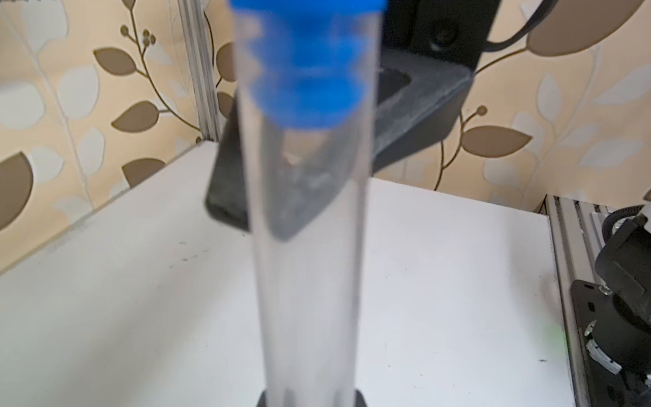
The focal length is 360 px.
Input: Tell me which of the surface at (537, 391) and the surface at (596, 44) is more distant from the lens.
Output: The surface at (596, 44).
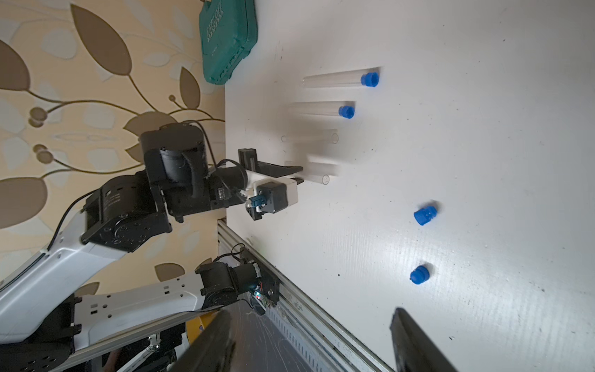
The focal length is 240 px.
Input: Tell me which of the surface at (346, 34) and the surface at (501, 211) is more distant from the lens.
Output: The surface at (346, 34).
